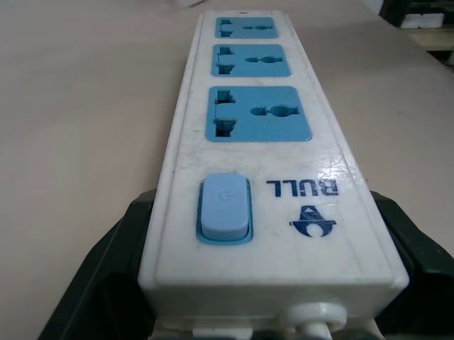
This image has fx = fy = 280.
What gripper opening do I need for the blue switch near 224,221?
12 mm

